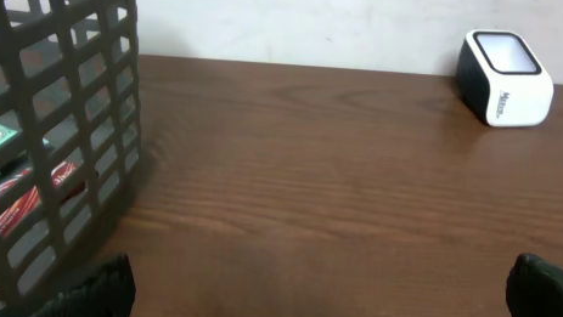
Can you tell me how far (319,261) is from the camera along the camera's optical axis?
1.004 feet

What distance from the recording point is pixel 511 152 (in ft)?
1.404

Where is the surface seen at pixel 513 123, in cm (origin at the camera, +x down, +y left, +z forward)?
(-4.3, -29.0, 46.5)

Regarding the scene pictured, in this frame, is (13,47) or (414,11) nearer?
(13,47)

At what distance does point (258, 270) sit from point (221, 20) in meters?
0.408

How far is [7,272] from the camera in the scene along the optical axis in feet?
0.681

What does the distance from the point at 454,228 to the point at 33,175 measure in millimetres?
305

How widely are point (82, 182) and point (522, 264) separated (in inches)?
10.28

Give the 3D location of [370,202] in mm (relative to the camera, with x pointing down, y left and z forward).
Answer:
(40, -82, 360)

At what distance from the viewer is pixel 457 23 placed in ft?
1.770

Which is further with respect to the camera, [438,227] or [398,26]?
[398,26]

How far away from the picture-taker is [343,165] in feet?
1.323

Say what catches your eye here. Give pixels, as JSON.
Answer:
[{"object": "basket wall", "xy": [35, 98]}]

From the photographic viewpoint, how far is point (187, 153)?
0.414 meters

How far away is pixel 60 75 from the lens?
209mm

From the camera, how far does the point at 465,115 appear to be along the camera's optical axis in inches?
19.40

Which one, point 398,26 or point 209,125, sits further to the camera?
point 398,26

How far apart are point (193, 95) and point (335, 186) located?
24.2cm
